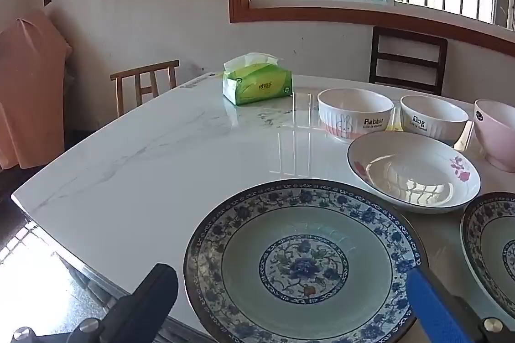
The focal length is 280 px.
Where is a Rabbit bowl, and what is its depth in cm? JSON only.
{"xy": [354, 113], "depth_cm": 34.7}
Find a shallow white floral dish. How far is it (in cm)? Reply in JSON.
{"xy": [413, 172], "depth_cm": 33.9}
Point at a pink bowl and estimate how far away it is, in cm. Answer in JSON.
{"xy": [512, 134], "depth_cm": 28.3}
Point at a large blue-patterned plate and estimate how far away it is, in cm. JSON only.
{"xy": [303, 272], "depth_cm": 21.5}
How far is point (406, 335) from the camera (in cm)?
16.7
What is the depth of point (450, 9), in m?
1.03
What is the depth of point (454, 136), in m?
0.35
